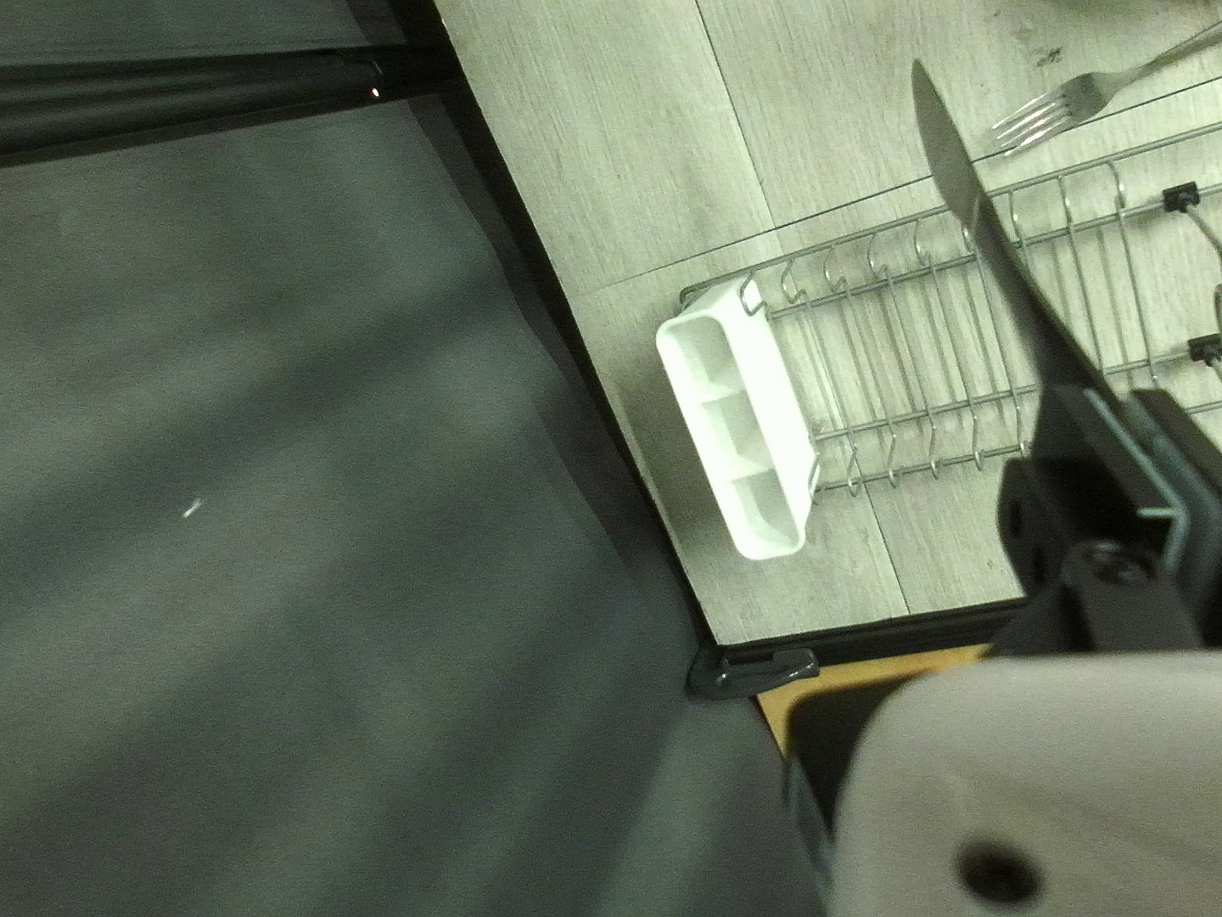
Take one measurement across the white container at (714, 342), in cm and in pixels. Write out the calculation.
True size ≈ 16.6 cm
Opposite edges: (700, 296), (789, 553)
Size in the image = √((789 - 700)² + (553 - 296)²) = 272 px
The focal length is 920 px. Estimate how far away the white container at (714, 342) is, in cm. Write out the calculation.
Distance = focal length · true size / size in the image = 920 · 16.6 / 272 = 56.1 cm
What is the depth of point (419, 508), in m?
0.525
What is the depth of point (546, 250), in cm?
62.3
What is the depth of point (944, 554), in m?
0.643
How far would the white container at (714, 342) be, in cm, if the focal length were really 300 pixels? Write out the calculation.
Distance = focal length · true size / size in the image = 300 · 16.6 / 272 = 18.3 cm
